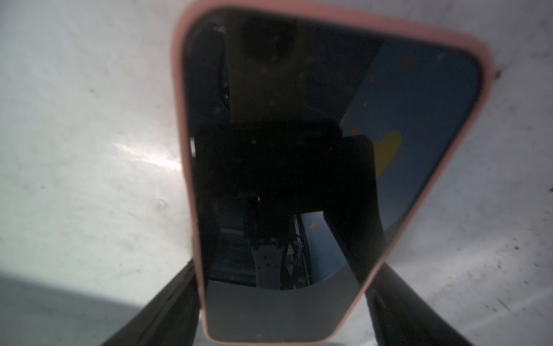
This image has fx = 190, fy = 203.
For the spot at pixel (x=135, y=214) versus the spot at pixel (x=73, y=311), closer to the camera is the spot at pixel (x=135, y=214).
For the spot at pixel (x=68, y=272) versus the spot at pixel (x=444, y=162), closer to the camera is the spot at pixel (x=444, y=162).
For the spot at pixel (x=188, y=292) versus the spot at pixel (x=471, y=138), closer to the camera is the spot at pixel (x=471, y=138).
